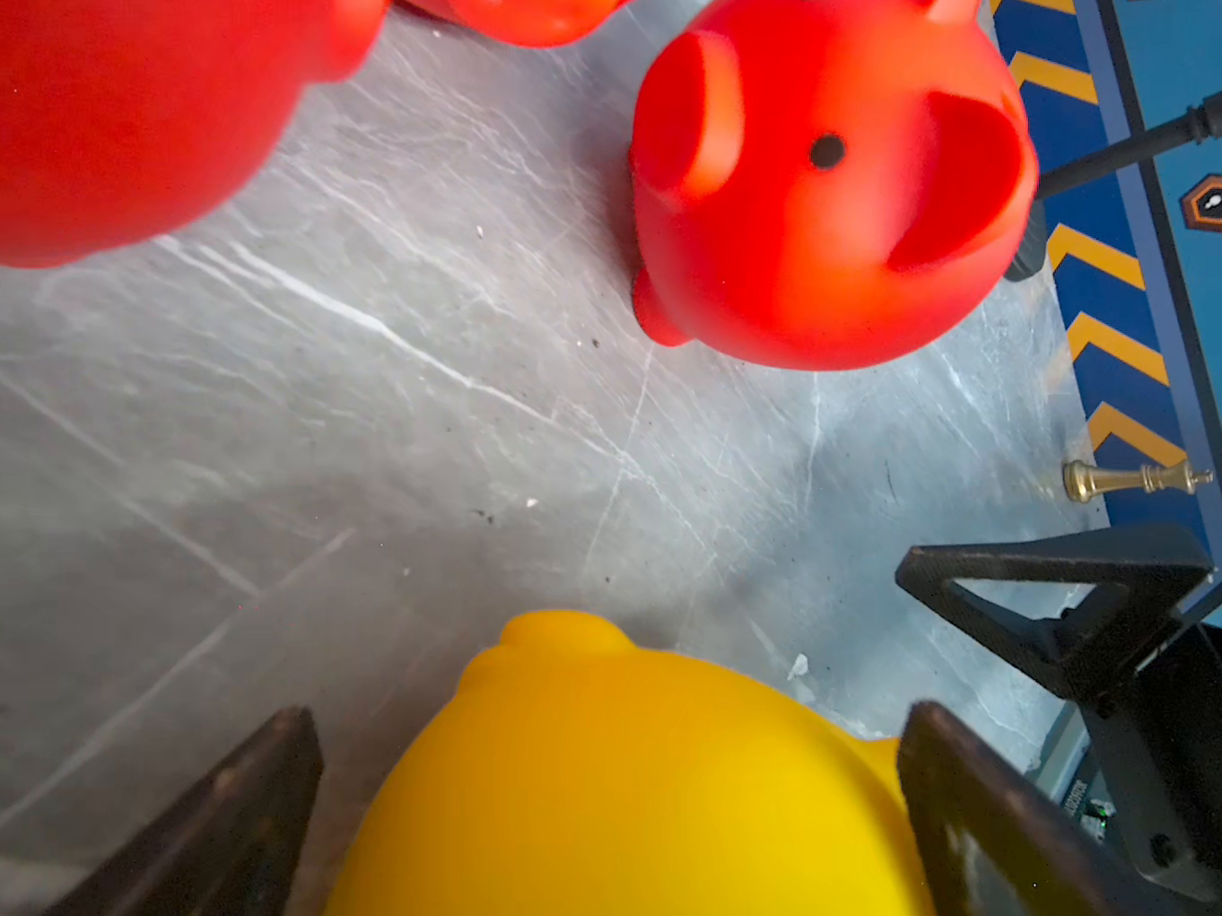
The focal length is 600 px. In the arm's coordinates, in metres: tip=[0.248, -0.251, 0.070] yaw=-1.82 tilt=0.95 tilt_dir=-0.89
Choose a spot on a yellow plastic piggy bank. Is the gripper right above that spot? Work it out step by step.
Yellow plastic piggy bank: pixel (616, 797)
Going straight down, the gripper lands at: (613, 738)
Offset right in the picture ≈ -0.011 m
Offset up in the picture ≈ -0.001 m
Picture right, in the arm's axes = (cos(yaw), sin(yaw)) = (cos(-1.82), sin(-1.82)) = (-0.247, -0.969)
Picture up, in the arm's axes = (-sin(yaw), cos(yaw)) = (0.969, -0.247)
Move = offset right * picture right + offset up * picture up = -0.011 * (-0.247, -0.969) + (-0.001) * (0.969, -0.247) = (0.002, 0.011) m
Target = tip + move = (0.248, -0.251) + (0.002, 0.011) = (0.250, -0.240) m
Length of the move = sqrt(0.002^2 + 0.011^2) = 0.011 m
Lined up (within 0.02 m)? 0.011 < 0.02, so yes
